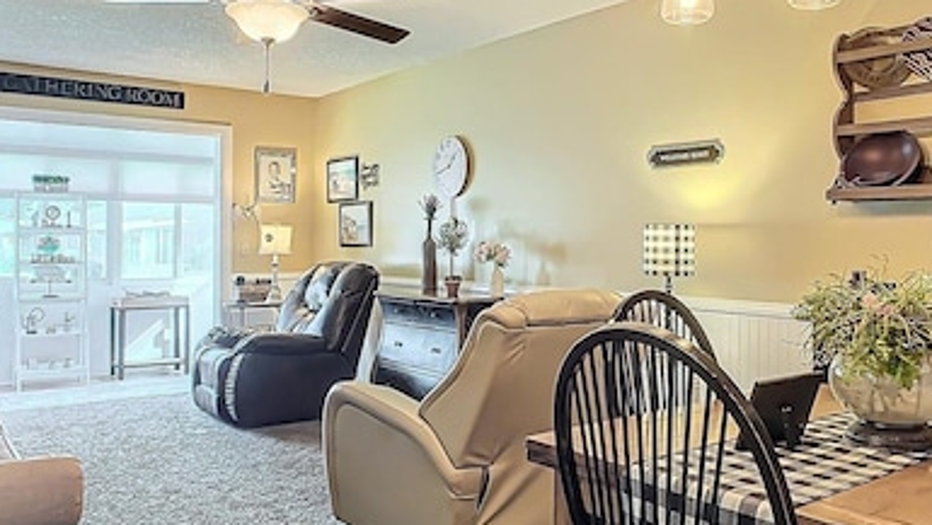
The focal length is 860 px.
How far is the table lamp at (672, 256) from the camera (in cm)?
412.1
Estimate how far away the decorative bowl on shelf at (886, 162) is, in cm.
347.6
